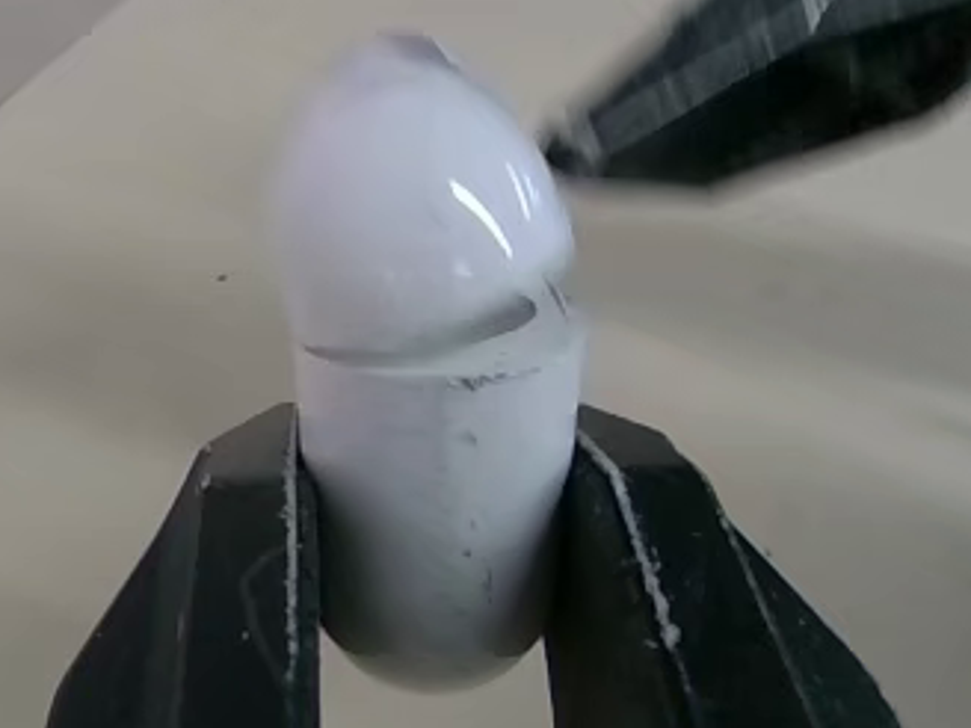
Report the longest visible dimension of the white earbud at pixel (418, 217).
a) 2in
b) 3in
a
